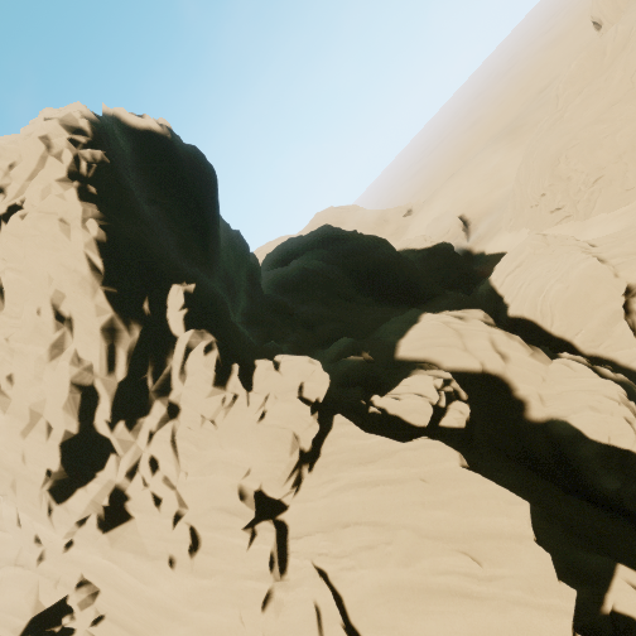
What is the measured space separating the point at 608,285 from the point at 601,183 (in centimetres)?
3023

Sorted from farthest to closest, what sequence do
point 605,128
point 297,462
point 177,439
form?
point 605,128 > point 177,439 > point 297,462

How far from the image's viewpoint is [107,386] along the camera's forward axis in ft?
53.3

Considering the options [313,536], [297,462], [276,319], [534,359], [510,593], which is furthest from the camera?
[276,319]

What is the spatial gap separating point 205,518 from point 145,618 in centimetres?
462

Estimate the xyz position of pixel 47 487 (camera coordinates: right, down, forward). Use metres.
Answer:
(-10.75, 6.70, 15.70)

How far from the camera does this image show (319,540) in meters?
15.1

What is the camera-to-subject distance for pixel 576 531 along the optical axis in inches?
581

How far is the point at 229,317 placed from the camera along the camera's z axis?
20039 millimetres

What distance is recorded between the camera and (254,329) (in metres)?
29.1

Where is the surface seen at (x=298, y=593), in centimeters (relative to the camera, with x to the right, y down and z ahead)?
(-71, 948, 1415)

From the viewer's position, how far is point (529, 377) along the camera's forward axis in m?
23.9

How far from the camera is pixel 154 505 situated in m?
16.9

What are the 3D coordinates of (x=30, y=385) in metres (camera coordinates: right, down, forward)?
(-11.49, 2.68, 15.69)

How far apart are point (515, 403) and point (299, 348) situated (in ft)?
42.3

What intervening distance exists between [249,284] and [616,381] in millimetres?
25514

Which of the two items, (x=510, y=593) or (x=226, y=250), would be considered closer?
(x=510, y=593)

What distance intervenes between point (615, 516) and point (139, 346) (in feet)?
72.8

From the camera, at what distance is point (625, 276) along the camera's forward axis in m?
29.3

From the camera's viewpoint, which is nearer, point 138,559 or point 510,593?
point 510,593

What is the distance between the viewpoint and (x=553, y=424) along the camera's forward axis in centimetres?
2164

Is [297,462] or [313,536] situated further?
[297,462]

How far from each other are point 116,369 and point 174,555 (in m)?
7.62
